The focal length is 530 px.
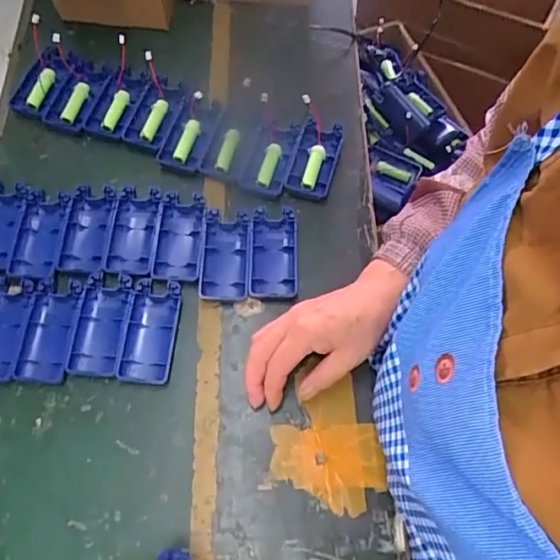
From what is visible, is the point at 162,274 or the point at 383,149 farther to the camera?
the point at 383,149

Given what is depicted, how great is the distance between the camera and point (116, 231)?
20.43 inches

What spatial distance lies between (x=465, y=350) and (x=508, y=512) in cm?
8.1

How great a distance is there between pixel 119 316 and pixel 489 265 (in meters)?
0.33

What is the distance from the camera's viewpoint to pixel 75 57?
584mm

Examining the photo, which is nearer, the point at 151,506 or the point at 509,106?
the point at 509,106

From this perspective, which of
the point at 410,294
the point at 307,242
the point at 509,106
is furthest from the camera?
the point at 307,242

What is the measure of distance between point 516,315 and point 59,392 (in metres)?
0.38

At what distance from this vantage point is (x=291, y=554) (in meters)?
0.43

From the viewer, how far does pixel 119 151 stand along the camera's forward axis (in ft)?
1.82

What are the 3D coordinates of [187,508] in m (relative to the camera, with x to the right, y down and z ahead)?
(-0.076, 0.185, 0.442)

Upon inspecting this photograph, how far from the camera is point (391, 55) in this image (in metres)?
0.83

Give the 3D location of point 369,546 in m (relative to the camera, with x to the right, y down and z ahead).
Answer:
(0.070, 0.210, 0.432)

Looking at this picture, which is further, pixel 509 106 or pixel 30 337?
pixel 30 337

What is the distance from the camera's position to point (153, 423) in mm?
465

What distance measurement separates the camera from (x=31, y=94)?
0.56m

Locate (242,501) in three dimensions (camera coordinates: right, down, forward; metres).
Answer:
(-0.030, 0.179, 0.442)

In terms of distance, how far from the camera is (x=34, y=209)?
20.79 inches

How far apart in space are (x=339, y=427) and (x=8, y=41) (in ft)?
1.83

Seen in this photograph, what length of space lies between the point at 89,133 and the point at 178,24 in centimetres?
17.9

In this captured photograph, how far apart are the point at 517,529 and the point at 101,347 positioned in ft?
1.18

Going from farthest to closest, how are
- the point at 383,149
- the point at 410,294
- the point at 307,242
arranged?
1. the point at 383,149
2. the point at 307,242
3. the point at 410,294

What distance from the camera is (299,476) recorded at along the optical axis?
0.45 meters
